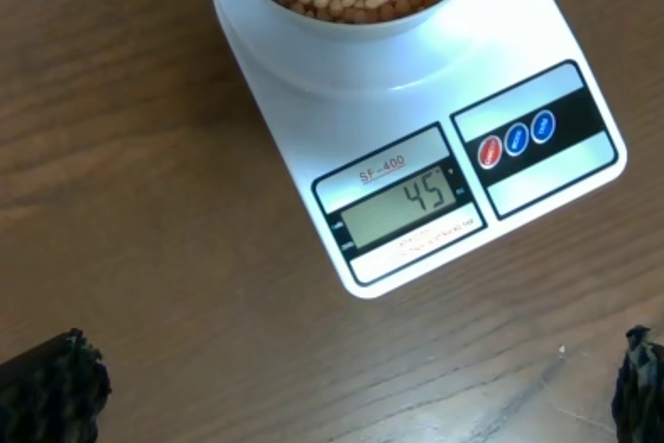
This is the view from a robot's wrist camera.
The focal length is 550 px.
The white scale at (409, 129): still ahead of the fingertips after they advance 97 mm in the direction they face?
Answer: yes
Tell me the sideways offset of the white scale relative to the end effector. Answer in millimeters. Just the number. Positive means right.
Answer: 22
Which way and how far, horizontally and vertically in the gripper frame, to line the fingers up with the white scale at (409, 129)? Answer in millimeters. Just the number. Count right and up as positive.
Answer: 22, -20
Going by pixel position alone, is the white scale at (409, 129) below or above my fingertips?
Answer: above
